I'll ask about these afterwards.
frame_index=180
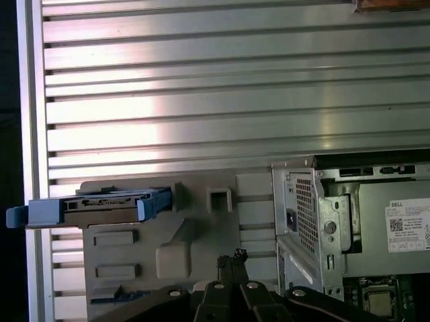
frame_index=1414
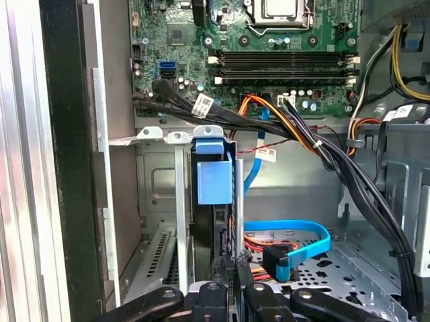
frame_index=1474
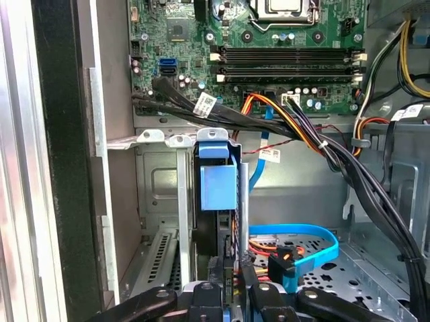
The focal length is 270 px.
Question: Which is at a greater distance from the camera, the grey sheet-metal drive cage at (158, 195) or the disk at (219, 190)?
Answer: grey sheet-metal drive cage

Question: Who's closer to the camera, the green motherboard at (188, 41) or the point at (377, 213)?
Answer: point at (377, 213)

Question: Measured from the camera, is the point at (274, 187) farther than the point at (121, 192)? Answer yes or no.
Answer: yes

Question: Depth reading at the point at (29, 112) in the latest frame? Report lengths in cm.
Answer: 12.4

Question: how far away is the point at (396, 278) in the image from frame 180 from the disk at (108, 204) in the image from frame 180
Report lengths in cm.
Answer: 37.4

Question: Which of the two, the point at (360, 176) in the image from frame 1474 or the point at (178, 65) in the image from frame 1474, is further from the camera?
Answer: point at (178, 65) in the image from frame 1474

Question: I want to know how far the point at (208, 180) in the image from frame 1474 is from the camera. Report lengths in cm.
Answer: 15.3

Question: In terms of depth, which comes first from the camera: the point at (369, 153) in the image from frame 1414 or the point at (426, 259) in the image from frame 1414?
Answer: point at (426, 259) in the image from frame 1414

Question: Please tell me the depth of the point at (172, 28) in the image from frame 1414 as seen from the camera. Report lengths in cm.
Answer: 27.9

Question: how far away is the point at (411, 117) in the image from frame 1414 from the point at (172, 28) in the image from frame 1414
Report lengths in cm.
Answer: 24.0

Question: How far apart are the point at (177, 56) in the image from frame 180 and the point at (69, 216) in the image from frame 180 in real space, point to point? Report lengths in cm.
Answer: 26.3

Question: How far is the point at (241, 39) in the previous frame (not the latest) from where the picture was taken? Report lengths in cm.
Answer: 28.2

